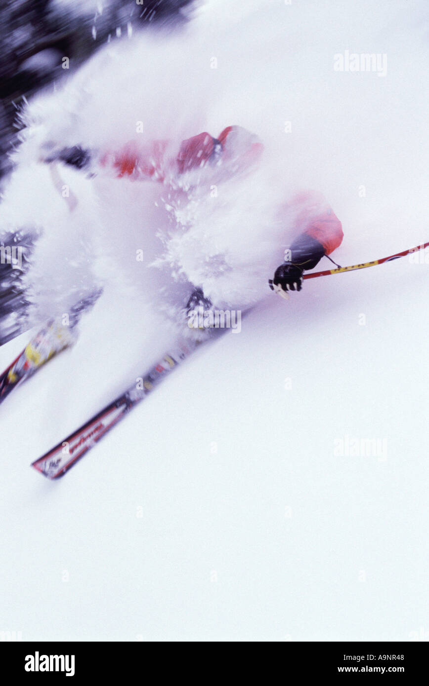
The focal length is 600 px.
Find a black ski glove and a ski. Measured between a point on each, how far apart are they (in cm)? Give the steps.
Black ski glove: at (296, 265), depth ≈ 237.6 cm
Ski: at (108, 416), depth ≈ 243.3 cm
Offset in the image plane ≈ 96.8 cm
Depth offset = 243.3 - 237.6 = 5.7 cm
Straight-line distance = √(offset in the image plane² + depth offset²) = √(96.8² + 5.7²) = 97.0 cm
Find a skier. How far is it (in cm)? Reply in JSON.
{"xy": [234, 163], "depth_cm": 236.5}
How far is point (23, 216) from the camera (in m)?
2.42
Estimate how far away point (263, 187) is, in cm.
237.7
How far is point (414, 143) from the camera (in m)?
2.36
